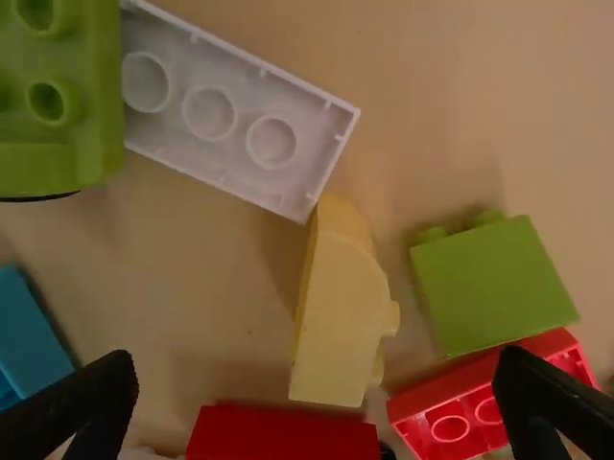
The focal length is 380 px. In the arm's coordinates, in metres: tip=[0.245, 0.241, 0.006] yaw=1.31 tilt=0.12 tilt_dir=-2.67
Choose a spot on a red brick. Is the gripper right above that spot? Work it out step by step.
Red brick: at (282, 433)
Going straight down, the gripper lands at: (317, 369)
Offset right in the picture ~ -0.014 m
Offset up in the picture ~ -0.048 m
Picture right, in the arm's axes = (cos(yaw), sin(yaw)) = (cos(1.31), sin(1.31)) = (0.258, 0.966)
Picture up, in the arm's axes = (-sin(yaw), cos(yaw)) = (-0.966, 0.258)
Move = offset right * picture right + offset up * picture up = -0.014 * (0.258, 0.966) + (-0.048) * (-0.966, 0.258) = (0.043, -0.026) m
New position = tip + move = (0.245, 0.241) + (0.043, -0.026) = (0.288, 0.215) m
Length of the move = sqrt(0.043**2 + (-0.026)**2) = 0.050 m
Lined up (within 0.02 m)? 0.050 >= 0.02, so no
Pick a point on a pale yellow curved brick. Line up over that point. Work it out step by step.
Pale yellow curved brick: at (337, 311)
Going straight down, the gripper lands at: (317, 369)
Offset right in the picture ~ 0.005 m
Offset up in the picture ~ 0.018 m
Picture right, in the arm's axes = (cos(yaw), sin(yaw)) = (cos(1.31), sin(1.31)) = (0.258, 0.966)
Picture up, in the arm's axes = (-sin(yaw), cos(yaw)) = (-0.966, 0.258)
Move = offset right * picture right + offset up * picture up = 0.005 * (0.258, 0.966) + 0.018 * (-0.966, 0.258) = (-0.016, 0.009) m
New position = tip + move = (0.245, 0.241) + (-0.016, 0.009) = (0.229, 0.250) m
Length of the move = sqrt((-0.016)**2 + 0.009**2) = 0.018 m
Lined up to begin with (within 0.02 m)? 0.018 < 0.02, so yes
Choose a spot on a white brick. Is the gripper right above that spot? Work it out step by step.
White brick: at (225, 111)
Going straight down, the gripper lands at: (317, 369)
Offset right in the picture ~ -0.024 m
Offset up in the picture ~ 0.061 m
Picture right, in the arm's axes = (cos(yaw), sin(yaw)) = (cos(1.31), sin(1.31)) = (0.258, 0.966)
Picture up, in the arm's axes = (-sin(yaw), cos(yaw)) = (-0.966, 0.258)
Move = offset right * picture right + offset up * picture up = -0.024 * (0.258, 0.966) + 0.061 * (-0.966, 0.258) = (-0.065, -0.007) m
New position = tip + move = (0.245, 0.241) + (-0.065, -0.007) = (0.180, 0.234) m
Length of the move = sqrt((-0.065)**2 + (-0.007)**2) = 0.065 m
Lined up (within 0.02 m)? 0.065 >= 0.02, so no
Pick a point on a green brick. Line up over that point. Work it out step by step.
Green brick: at (492, 282)
Going straight down, the gripper lands at: (317, 369)
Offset right in the picture ~ 0.043 m
Offset up in the picture ~ 0.020 m
Picture right, in the arm's axes = (cos(yaw), sin(yaw)) = (cos(1.31), sin(1.31)) = (0.258, 0.966)
Picture up, in the arm's axes = (-sin(yaw), cos(yaw)) = (-0.966, 0.258)
Move = offset right * picture right + offset up * picture up = 0.043 * (0.258, 0.966) + 0.020 * (-0.966, 0.258) = (-0.008, 0.047) m
New position = tip + move = (0.245, 0.241) + (-0.008, 0.047) = (0.237, 0.288) m
Length of the move = sqrt((-0.008)**2 + 0.047**2) = 0.048 m
Lined up to begin with (within 0.02 m)? 0.048 >= 0.02, so no
